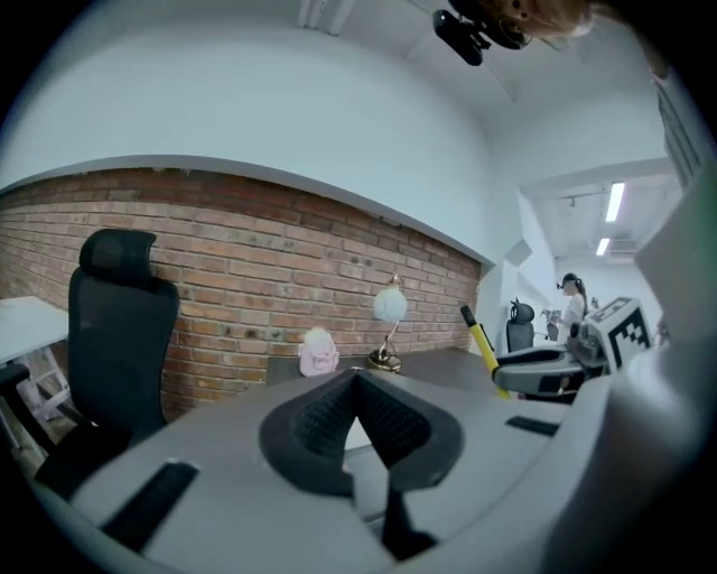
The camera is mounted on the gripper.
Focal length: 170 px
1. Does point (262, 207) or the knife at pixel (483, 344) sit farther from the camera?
That's point (262, 207).
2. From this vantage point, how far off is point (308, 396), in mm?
It's roughly 67 millimetres from the lens.
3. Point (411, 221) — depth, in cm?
It's roughly 73.7 centimetres from the lens.
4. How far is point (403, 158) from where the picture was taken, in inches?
26.4 inches from the camera.
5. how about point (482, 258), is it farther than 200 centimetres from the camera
no
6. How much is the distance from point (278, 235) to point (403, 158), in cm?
It's about 66.6 centimetres.
